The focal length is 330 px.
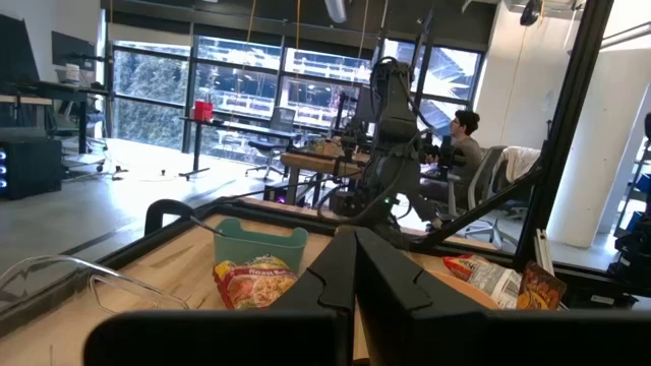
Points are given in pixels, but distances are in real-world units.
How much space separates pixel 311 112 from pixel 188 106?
1.700m

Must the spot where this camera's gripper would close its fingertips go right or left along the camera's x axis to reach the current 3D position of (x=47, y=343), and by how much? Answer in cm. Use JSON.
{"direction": "left", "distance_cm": 29.5}

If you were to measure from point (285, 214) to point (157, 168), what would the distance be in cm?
428.2

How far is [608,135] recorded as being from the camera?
3.328 meters

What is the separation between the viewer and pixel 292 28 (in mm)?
4149

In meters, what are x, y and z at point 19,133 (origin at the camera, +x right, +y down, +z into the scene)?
(-2.870, -0.496, 3.044)

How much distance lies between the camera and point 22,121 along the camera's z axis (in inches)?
123.59

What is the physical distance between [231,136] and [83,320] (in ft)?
14.283

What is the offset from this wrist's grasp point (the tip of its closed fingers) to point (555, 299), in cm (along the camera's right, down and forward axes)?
(26.0, 11.4, 27.6)

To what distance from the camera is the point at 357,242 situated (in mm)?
94

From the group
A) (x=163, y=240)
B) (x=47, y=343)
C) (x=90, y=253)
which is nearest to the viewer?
(x=47, y=343)

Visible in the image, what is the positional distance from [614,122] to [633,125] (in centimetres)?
15.1

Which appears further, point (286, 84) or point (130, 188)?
point (286, 84)

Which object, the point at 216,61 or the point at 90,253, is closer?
the point at 90,253

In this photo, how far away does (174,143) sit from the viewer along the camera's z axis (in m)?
4.614

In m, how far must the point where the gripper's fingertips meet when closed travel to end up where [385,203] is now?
0.454

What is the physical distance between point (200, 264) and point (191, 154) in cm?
441.9

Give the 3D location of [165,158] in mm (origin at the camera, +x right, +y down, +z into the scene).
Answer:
(-2285, -405, 4623)

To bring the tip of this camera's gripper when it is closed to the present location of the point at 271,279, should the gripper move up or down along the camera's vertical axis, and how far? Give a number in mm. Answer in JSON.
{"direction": "down", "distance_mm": 103}

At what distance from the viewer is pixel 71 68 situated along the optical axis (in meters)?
3.479

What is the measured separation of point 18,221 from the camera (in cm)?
252.6

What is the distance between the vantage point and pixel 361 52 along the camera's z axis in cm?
409.8

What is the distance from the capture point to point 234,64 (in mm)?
4321

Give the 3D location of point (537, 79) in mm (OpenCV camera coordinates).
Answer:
(2406, -1228, 3742)

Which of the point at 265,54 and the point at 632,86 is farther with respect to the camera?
the point at 265,54

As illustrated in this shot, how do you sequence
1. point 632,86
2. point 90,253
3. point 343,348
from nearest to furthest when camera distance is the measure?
point 343,348, point 90,253, point 632,86

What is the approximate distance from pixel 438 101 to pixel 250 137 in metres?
2.492
